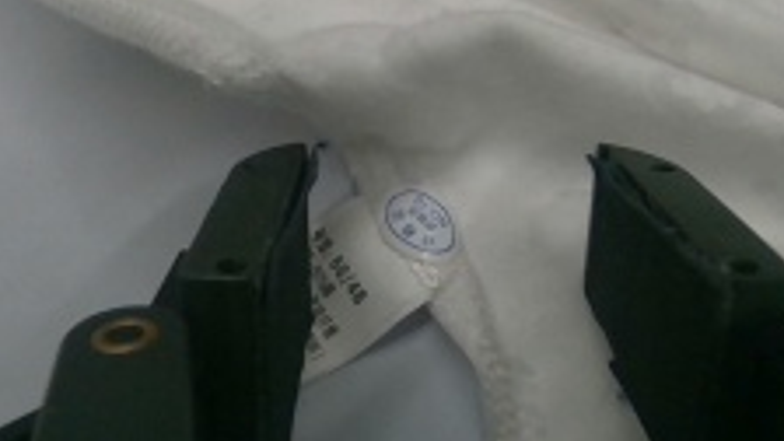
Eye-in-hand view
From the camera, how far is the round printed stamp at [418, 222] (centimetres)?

9.4 centimetres.

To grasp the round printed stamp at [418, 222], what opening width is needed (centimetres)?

1.0 centimetres.

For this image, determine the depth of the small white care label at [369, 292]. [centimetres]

9.0 centimetres.

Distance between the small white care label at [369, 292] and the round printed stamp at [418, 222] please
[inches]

0.4 inches.

